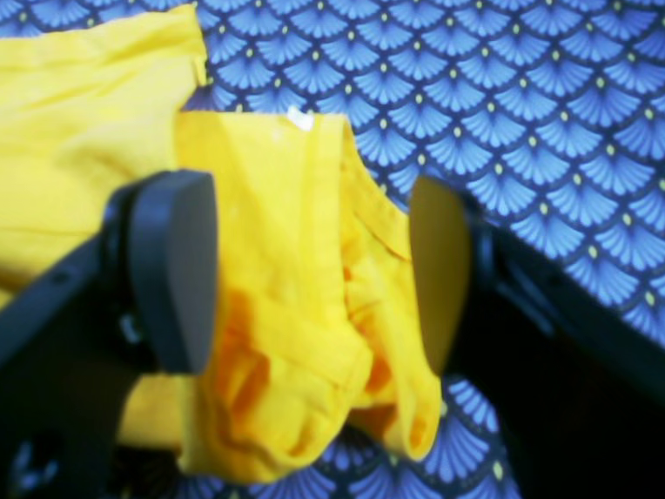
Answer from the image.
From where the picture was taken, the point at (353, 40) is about 11 inches away.
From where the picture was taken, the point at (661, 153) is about 10 inches away.
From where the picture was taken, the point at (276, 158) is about 8 inches away.
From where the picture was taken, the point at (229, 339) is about 6 inches away.
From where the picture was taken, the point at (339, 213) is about 8 inches away.
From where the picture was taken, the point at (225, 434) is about 6 inches away.
